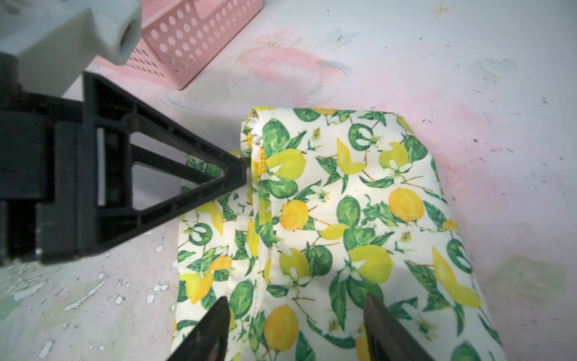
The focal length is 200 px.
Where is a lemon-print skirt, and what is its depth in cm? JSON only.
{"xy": [337, 227], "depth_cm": 14.0}
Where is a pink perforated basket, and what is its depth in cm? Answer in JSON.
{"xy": [183, 39], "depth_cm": 27.7}
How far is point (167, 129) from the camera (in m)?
0.118
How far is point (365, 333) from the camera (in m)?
0.112
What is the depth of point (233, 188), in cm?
15.5
